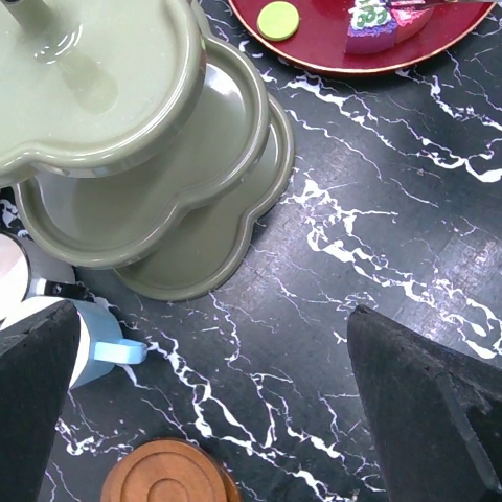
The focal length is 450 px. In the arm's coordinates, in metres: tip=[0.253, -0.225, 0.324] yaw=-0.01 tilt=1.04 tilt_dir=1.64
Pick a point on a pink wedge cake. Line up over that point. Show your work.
Pink wedge cake: pixel (382, 26)
Going straight down, the gripper lands at: (258, 321)
Gap right in the picture ≈ 0.127 m
Gap up in the picture ≈ 0.283 m
Picture right, in the arm's axes = (cos(yaw), sin(yaw)) = (cos(-0.01), sin(-0.01)) = (1.000, -0.010)
Picture up, in the arm's axes = (-sin(yaw), cos(yaw)) = (0.010, 1.000)
Move = gap right × picture right + gap up × picture up = 0.127 × (1.000, -0.010) + 0.283 × (0.010, 1.000) = (0.130, 0.282) m
New position = tip + move = (0.253, -0.225) + (0.130, 0.282) = (0.383, 0.057) m
Length of the move = √(0.130² + 0.282²) = 0.311 m
Lined up before moving (within 0.02 m)? 0.311 ≥ 0.02, so no
